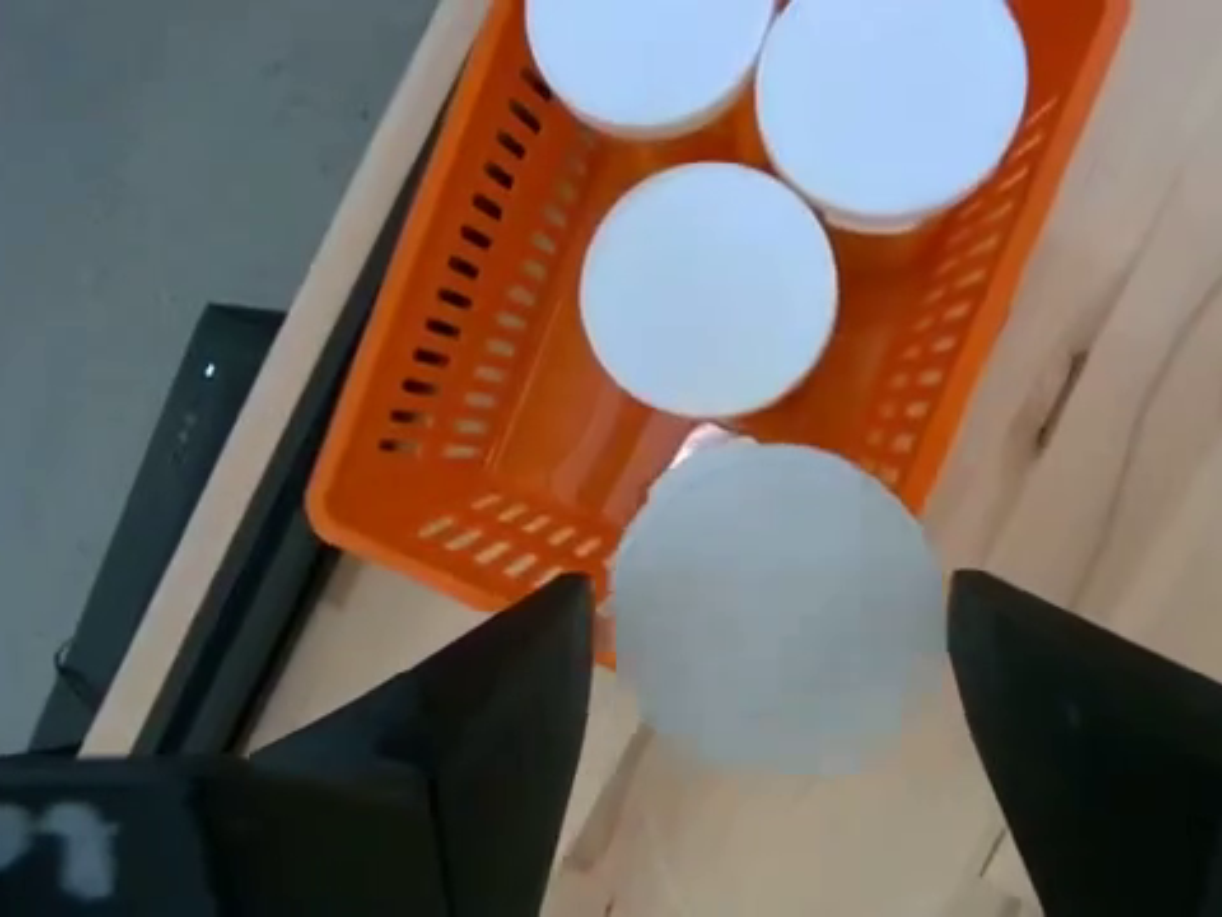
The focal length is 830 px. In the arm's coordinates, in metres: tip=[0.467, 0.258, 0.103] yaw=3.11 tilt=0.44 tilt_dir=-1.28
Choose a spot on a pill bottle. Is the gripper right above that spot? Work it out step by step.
Pill bottle: pixel (775, 604)
Spot straight below the gripper: (779, 610)
Offset right in the image ≈ 0.000 m
Offset up in the image ≈ 0.002 m
Image right, in the arm's axes = (cos(yaw), sin(yaw)) = (cos(3.11), sin(3.11)) = (-1.000, 0.032)
Image up, in the arm's axes = (-sin(yaw), cos(yaw)) = (-0.032, -1.000)
Move = offset right * image right + offset up * image up = 0.000 * (-1.000, 0.032) + 0.002 * (-0.032, -1.000) = (0.000, -0.002) m
Goal = tip + move = (0.467, 0.258) + (0.000, -0.002) = (0.467, 0.256) m
Length of the move = sqrt(0.000^2 + (-0.002)^2) = 0.002 m
Lined up (within 0.02 m)? 0.002 < 0.02, so yes
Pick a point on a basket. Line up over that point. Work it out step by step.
Basket: pixel (413, 403)
Spot straight below the gripper: (779, 610)
Offset right in the image ≈ -0.080 m
Offset up in the image ≈ 0.036 m
Image right, in the arm's axes = (cos(yaw), sin(yaw)) = (cos(3.11), sin(3.11)) = (-1.000, 0.032)
Image up, in the arm's axes = (-sin(yaw), cos(yaw)) = (-0.032, -1.000)
Move = offset right * image right + offset up * image up = -0.080 * (-1.000, 0.032) + 0.036 * (-0.032, -1.000) = (0.079, -0.039) m
Goal = tip + move = (0.467, 0.258) + (0.079, -0.039) = (0.546, 0.219) m
Length of the move = sqrt(0.079^2 + (-0.039)^2) = 0.088 m
Lined up before moving (within 0.02 m)? 0.088 >= 0.02, so no
